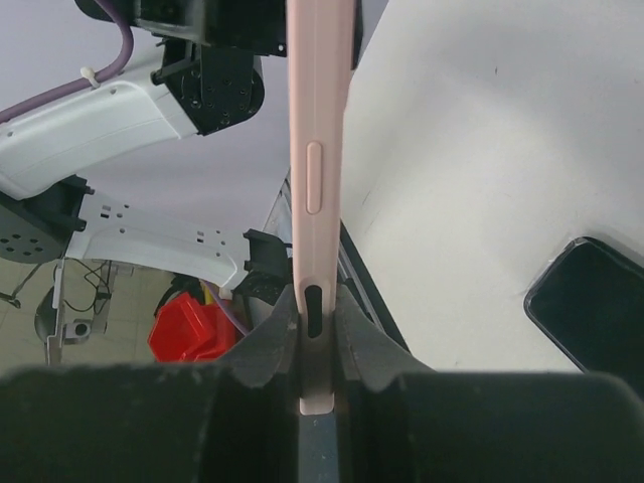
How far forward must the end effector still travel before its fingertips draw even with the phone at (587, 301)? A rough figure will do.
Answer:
About 6 cm.
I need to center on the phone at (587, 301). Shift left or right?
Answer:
Right.
